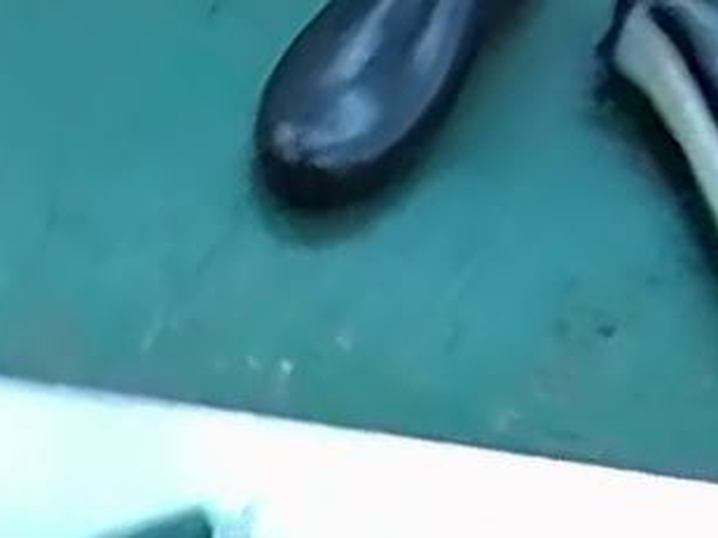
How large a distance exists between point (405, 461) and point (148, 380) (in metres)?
0.120

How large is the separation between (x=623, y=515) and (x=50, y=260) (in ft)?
0.895

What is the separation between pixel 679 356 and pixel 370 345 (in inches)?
5.50

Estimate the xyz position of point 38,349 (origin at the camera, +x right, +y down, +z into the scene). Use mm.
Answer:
(-136, 34, 624)

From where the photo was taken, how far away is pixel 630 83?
74.0 centimetres

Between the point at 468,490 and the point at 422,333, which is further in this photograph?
the point at 422,333

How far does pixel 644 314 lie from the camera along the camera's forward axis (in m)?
0.677

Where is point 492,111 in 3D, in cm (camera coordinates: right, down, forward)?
(6.6, -7.9, 73.6)

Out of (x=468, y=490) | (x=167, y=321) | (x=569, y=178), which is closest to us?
(x=468, y=490)

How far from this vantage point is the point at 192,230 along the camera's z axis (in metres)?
0.683

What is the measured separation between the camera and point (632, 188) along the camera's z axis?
2.348ft

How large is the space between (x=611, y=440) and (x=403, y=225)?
0.143 meters

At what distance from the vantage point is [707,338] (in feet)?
2.205

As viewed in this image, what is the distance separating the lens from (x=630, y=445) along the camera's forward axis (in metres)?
0.622

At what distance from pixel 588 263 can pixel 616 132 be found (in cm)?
8.9

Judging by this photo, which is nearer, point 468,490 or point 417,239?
point 468,490

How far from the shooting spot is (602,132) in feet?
2.430

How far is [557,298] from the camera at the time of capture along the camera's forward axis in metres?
0.674

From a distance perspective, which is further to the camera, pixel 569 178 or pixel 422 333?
pixel 569 178

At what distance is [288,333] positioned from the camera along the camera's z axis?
2.109 feet

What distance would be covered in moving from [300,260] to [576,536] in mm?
179

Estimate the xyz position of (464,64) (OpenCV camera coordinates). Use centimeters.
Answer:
(5.1, -10.0, 72.4)

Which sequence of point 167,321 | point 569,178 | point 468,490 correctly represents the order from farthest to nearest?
point 569,178 → point 167,321 → point 468,490
